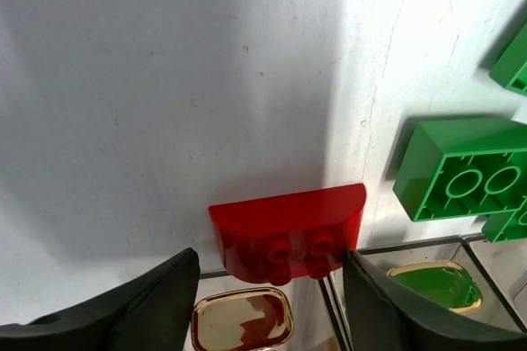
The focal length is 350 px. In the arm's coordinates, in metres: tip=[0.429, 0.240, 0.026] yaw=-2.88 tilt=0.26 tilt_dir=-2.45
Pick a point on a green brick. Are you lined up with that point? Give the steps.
Green brick: at (478, 166)
Where the gripper would land: (269, 252)
Error right in the picture: about 0.073 m
Error up in the picture: about 0.042 m
Picture right, in the arm's axes = (cos(yaw), sin(yaw)) = (cos(-2.88), sin(-2.88)) = (-0.966, -0.259)
Picture up, in the arm's axes = (-sin(yaw), cos(yaw)) = (0.259, -0.966)
Move = error right * picture right + error up * picture up = 0.073 * (-0.966, -0.259) + 0.042 * (0.259, -0.966) = (-0.060, -0.059) m
New position = tip + move = (0.429, 0.240) + (-0.060, -0.059) = (0.369, 0.181) m
Length of the move = sqrt((-0.060)^2 + (-0.059)^2) = 0.084 m
Lined up (within 0.02 m)? 0.084 >= 0.02, so no
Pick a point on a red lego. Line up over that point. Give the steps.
Red lego: at (275, 239)
Where the gripper would land: (269, 252)
Error right in the picture: about 0.001 m
Error up in the picture: about 0.019 m
Picture right, in the arm's axes = (cos(yaw), sin(yaw)) = (cos(-2.88), sin(-2.88)) = (-0.966, -0.259)
Picture up, in the arm's axes = (-sin(yaw), cos(yaw)) = (0.259, -0.966)
Move = error right * picture right + error up * picture up = 0.001 * (-0.966, -0.259) + 0.019 * (0.259, -0.966) = (0.004, -0.019) m
New position = tip + move = (0.429, 0.240) + (0.004, -0.019) = (0.433, 0.221) m
Length of the move = sqrt(0.004^2 + (-0.019)^2) = 0.019 m
Lined up before the move (within 0.02 m)? 0.019 < 0.02, so yes
